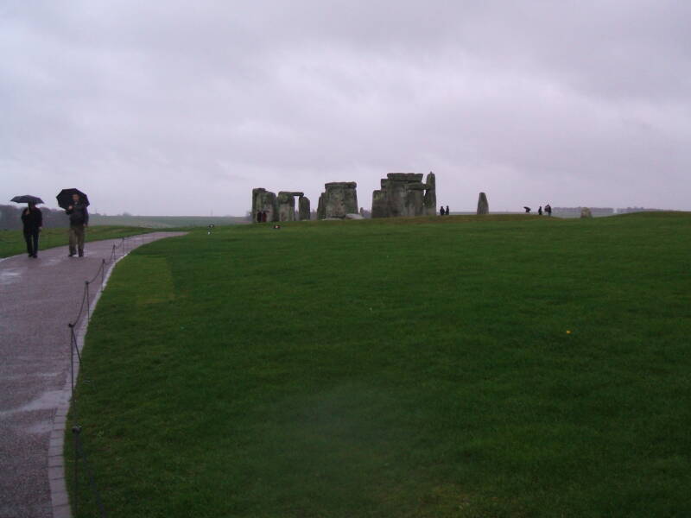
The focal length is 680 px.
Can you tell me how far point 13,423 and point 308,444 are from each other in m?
3.12

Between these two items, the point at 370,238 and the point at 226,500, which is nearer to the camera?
the point at 226,500

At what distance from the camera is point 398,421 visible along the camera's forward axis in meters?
6.10

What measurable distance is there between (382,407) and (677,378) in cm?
285

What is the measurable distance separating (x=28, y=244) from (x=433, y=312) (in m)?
15.3

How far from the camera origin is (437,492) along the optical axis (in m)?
4.88

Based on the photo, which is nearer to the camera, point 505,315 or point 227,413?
point 227,413

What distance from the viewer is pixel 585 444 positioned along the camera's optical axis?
5355 millimetres

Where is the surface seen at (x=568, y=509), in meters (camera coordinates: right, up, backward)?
(1.48, -1.66, -4.54)

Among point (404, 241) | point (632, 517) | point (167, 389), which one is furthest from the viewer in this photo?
point (404, 241)

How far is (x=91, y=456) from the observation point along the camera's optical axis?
5996mm

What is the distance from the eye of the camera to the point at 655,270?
1223cm

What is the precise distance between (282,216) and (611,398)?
135ft

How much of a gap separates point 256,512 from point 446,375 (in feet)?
9.40

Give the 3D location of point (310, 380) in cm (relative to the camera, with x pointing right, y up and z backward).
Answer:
(-37, -129, -726)

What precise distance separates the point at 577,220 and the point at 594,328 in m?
26.1

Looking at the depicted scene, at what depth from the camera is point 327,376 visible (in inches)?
289

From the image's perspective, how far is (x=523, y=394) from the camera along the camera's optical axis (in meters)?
6.44

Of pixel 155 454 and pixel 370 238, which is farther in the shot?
pixel 370 238

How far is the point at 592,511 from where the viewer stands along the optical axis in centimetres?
450

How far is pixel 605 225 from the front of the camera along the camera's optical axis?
2630 cm

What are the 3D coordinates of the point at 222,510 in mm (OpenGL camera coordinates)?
(-881, -1802, -4898)

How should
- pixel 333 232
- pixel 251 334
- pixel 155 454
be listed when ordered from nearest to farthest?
pixel 155 454, pixel 251 334, pixel 333 232
